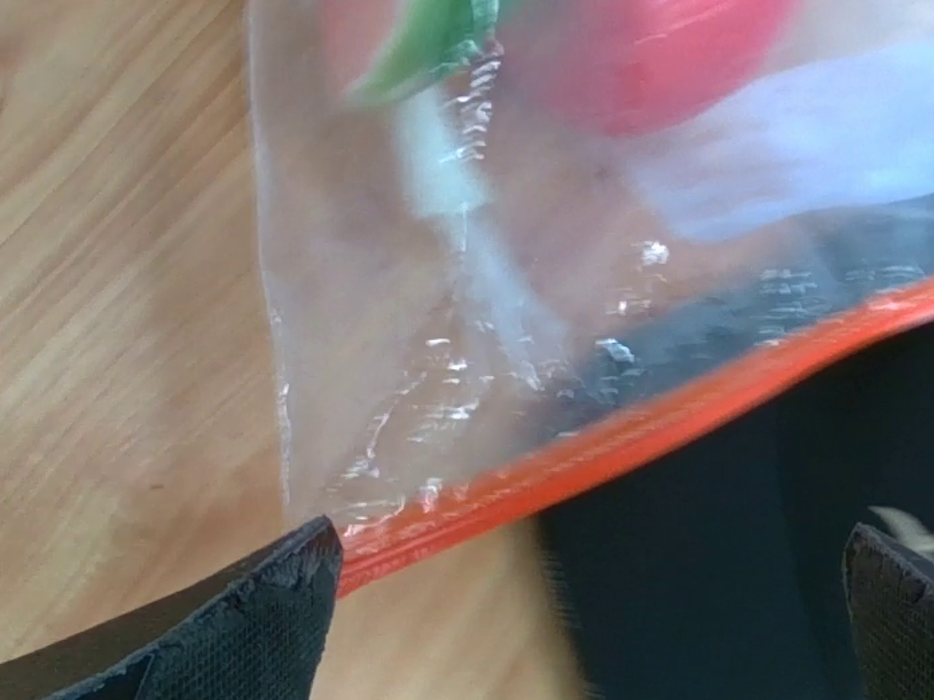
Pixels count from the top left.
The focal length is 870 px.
In the image, the black cap at x=724, y=600 is, relative to the zip-top bag at x=527, y=289, on the right.
For the black cap at x=724, y=600 versus the zip-top bag at x=527, y=289 in the camera frame, the vertical direction is down.
